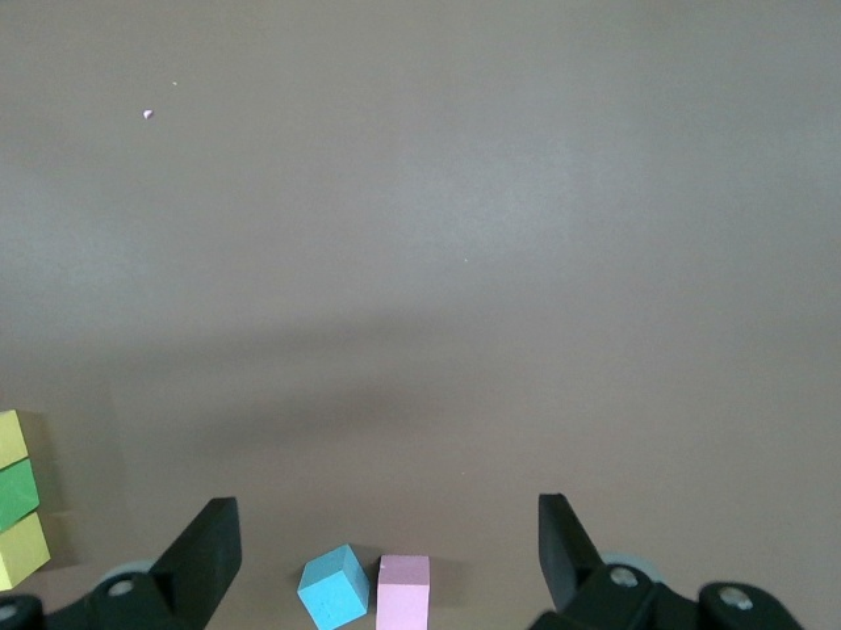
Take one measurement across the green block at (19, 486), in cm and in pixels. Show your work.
Physical size ≈ 6.7 cm
Edges: (19, 461), (19, 520)
Apparent size = 520 - 461 = 59 px
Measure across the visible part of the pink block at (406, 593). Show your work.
Physical size ≈ 5.9 cm
Edges: (377, 592), (428, 594)
Apparent size = √((428 - 377)² + (594 - 592)²) = 51 px
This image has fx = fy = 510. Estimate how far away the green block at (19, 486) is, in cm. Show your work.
Depth = focal length × physical size / apparent size = 510 × 6.7 / 59 = 57.9 cm
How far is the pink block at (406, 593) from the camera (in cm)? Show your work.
Depth = focal length × physical size / apparent size = 510 × 5.9 / 51 = 59.0 cm
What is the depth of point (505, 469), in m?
0.618
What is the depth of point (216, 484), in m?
0.619
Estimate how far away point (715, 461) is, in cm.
61.7
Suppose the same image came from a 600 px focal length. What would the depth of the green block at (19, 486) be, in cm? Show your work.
Depth = focal length × physical size / apparent size = 600 × 6.7 / 59 = 68.1 cm
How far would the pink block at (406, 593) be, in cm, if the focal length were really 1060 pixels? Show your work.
Depth = focal length × physical size / apparent size = 1060 × 5.9 / 51 = 122.6 cm
